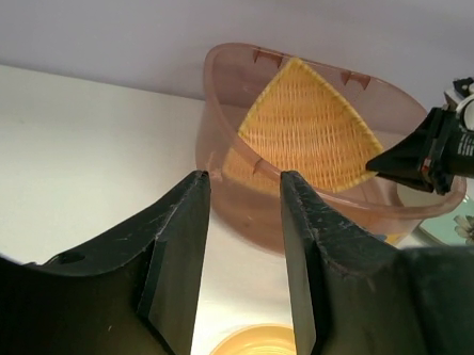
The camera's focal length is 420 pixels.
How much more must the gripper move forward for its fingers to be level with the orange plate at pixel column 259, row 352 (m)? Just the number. 0.016
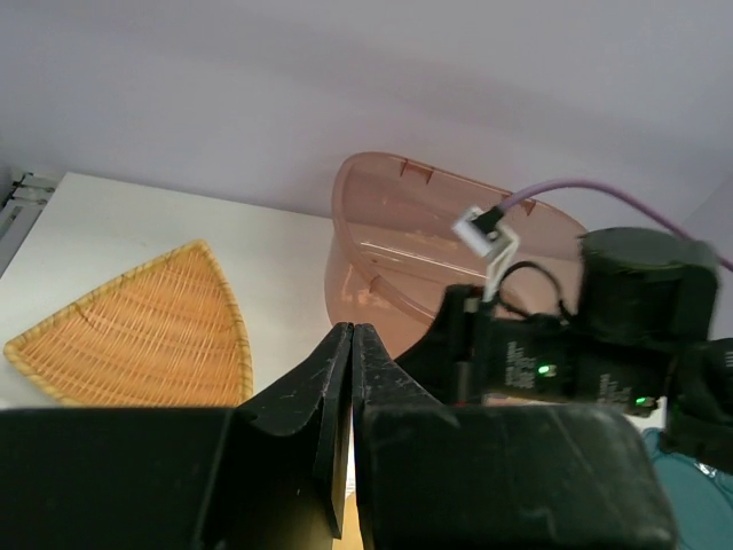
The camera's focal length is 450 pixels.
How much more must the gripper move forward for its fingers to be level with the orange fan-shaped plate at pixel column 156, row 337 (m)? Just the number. 0.177
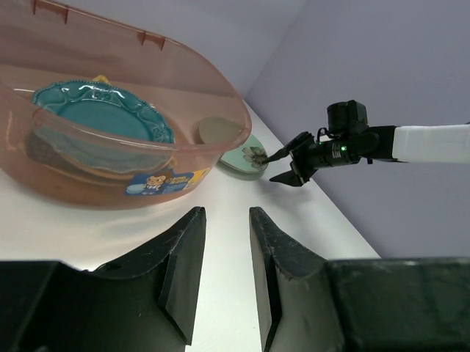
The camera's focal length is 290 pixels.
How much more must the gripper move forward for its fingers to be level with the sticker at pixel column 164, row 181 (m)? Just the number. 0.179
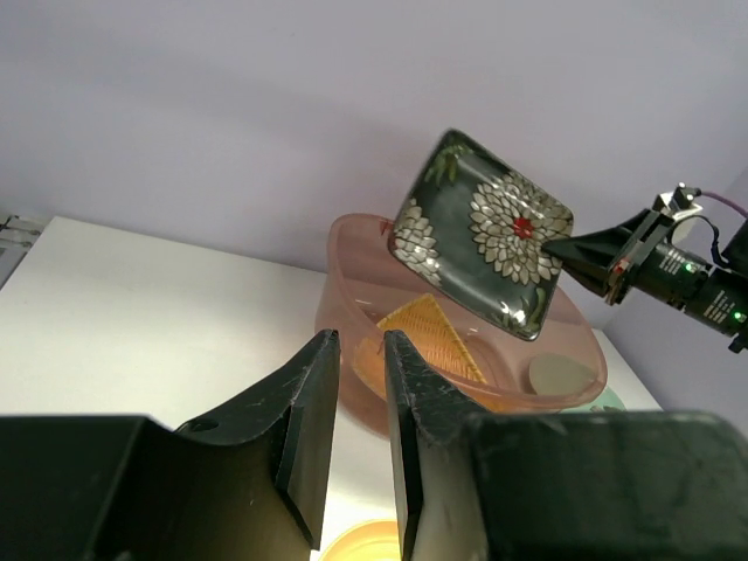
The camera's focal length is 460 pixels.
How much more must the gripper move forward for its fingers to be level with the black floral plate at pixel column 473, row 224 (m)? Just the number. 0.294
